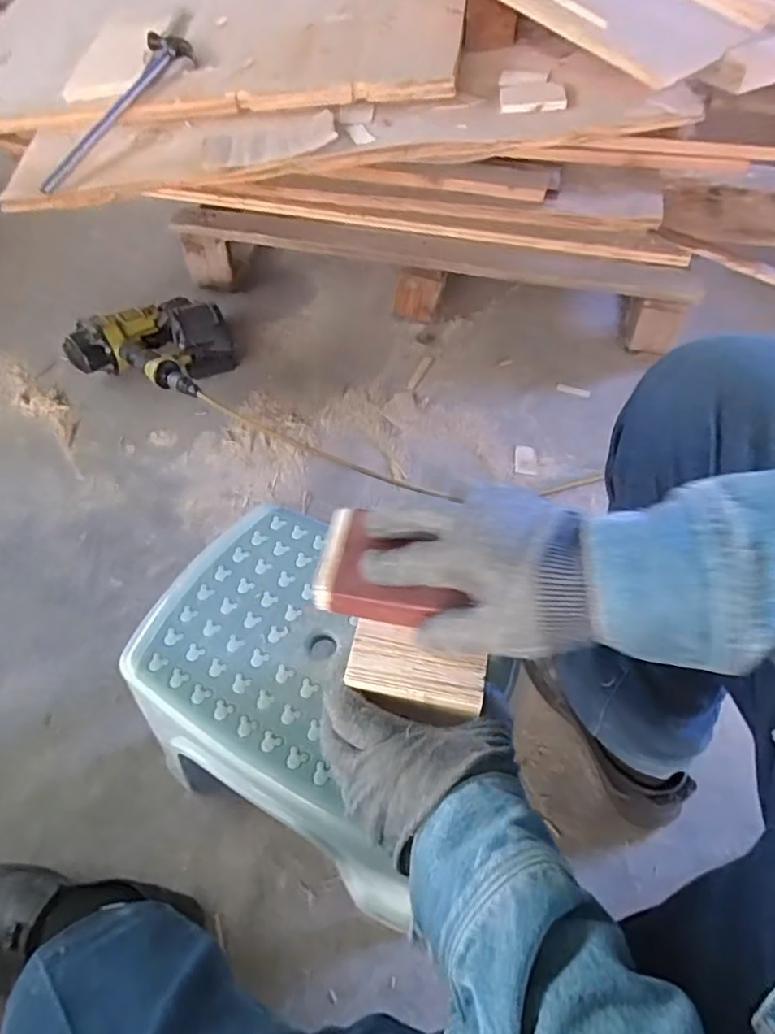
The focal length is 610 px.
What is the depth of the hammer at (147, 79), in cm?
92.1
